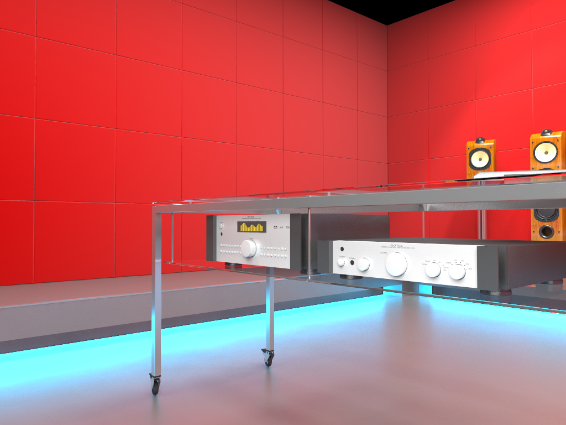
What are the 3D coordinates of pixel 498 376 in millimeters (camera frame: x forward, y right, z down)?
(1959, 862, 655)

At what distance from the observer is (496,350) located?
2.37 meters

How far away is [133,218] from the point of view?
338 cm

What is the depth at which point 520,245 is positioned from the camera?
0.90 metres

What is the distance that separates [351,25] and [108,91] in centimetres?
270

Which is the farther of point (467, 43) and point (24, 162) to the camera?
point (467, 43)

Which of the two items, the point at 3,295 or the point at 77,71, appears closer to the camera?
the point at 3,295

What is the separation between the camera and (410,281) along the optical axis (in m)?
1.11

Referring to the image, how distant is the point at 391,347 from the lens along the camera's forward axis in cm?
241

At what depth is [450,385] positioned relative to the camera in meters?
1.85

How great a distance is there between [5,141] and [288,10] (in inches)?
104

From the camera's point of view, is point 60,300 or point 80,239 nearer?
point 60,300

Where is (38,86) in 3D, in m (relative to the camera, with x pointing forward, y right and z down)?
(3.00, -1.49, -0.77)

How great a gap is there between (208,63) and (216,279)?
1.71 metres

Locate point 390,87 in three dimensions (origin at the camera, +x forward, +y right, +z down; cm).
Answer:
(526, 115, -134)

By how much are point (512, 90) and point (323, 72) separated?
168cm

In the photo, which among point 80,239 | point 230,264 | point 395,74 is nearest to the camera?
point 230,264

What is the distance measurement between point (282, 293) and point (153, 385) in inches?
60.5

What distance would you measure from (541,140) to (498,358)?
2.01 metres

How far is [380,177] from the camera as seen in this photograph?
17.0 ft

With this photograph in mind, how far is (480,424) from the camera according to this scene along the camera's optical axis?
150 cm

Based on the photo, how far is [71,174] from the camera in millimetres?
3112

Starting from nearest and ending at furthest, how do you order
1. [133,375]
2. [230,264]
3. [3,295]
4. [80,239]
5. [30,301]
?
[230,264], [133,375], [30,301], [3,295], [80,239]
